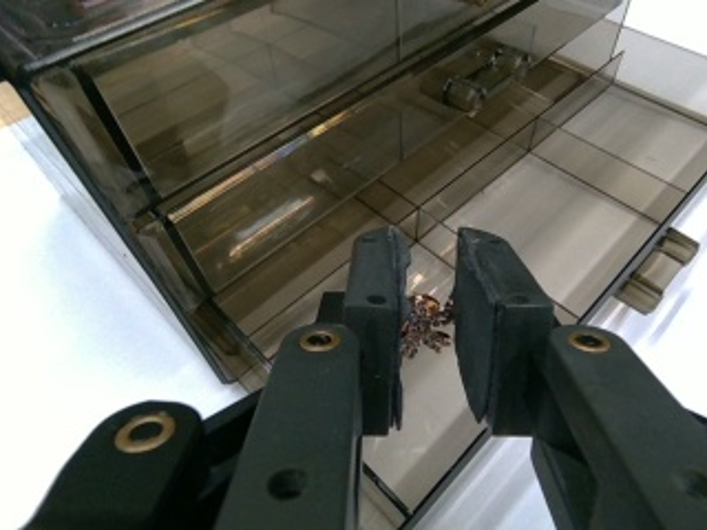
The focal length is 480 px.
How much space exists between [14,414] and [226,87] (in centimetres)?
12.7

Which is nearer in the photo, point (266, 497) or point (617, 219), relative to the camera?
point (266, 497)

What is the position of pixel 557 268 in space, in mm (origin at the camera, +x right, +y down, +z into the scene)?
(74, 1, 168)

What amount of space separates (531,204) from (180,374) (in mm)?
144

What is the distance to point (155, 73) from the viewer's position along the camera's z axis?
0.091 m

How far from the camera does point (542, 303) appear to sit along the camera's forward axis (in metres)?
0.075

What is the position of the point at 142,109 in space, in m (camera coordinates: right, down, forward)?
(-0.039, -0.029, 0.093)

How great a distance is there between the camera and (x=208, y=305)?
0.130m

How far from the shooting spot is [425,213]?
0.190 metres

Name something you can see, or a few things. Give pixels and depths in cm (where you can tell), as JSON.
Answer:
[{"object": "small handle", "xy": [661, 266], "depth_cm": 14.5}, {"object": "small reddish-brown sparkly trinket", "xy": [427, 325]}]

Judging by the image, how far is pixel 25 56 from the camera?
7.9 cm

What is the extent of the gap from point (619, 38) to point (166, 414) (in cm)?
25.3

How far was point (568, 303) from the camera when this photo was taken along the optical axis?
15.8cm

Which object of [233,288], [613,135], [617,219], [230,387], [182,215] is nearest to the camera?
[182,215]

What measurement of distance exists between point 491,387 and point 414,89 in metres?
0.097

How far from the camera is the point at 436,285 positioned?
0.169 m

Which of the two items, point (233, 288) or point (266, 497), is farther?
point (233, 288)

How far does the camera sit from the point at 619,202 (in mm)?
185
